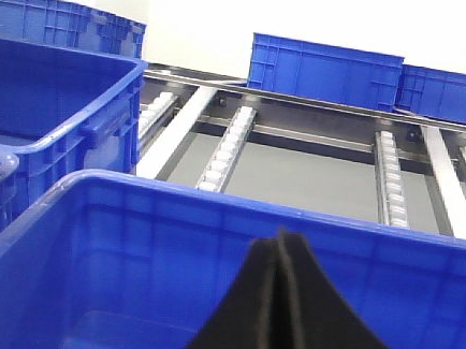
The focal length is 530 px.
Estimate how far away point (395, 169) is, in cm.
98.8
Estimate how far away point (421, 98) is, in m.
1.870
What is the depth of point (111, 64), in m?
0.799
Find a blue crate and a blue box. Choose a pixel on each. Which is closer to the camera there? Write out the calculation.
Blue crate: pixel (305, 69), depth ~ 153.5 cm
Blue box: pixel (460, 98), depth ~ 185.5 cm
Comparison: 153.5 < 185.5
Answer: blue crate
